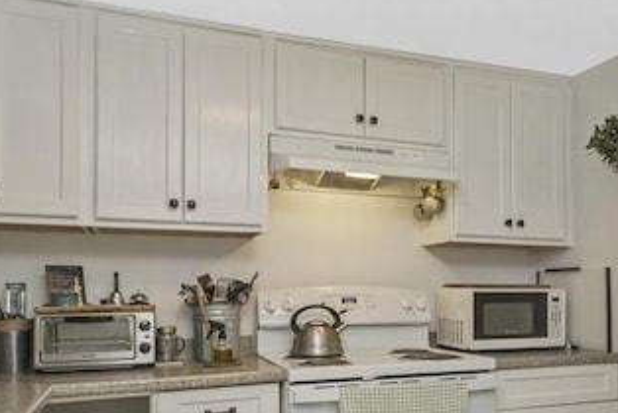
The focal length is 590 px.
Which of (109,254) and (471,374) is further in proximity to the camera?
(109,254)

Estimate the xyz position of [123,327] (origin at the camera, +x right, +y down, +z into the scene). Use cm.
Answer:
(-69, 47, 233)

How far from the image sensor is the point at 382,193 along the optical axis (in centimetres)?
303

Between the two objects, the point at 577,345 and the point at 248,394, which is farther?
the point at 577,345

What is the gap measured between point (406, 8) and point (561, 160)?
3.66 ft

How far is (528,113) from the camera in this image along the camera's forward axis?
293cm

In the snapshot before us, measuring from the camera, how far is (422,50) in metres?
2.86

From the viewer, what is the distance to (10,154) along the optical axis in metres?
2.33

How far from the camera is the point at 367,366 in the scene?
2130mm

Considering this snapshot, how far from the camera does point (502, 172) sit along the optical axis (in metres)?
2.86

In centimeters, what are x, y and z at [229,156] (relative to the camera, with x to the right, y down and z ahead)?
(-31, -19, 252)

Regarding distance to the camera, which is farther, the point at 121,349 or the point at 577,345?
the point at 577,345

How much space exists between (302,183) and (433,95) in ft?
2.47

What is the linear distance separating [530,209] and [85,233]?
2.05 metres

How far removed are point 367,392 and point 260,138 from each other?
1.14m

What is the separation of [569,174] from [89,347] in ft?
7.79

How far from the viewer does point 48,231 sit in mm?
2596

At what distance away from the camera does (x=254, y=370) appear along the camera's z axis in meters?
2.17

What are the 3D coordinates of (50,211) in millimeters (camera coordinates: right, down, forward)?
(-921, 35, 2329)

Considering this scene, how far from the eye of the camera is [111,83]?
2442 millimetres

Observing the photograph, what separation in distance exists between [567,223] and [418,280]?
0.83 m
